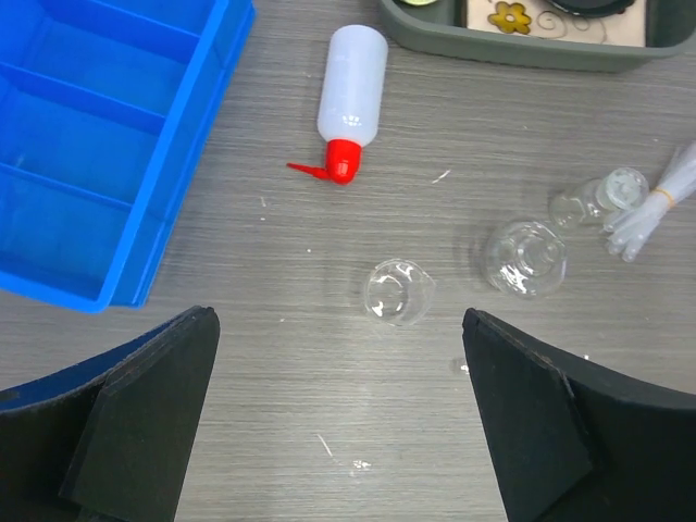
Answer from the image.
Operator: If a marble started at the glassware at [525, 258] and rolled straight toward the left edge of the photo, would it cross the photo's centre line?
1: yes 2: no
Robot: 1
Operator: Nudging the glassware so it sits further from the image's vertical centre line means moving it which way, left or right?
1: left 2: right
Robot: 2
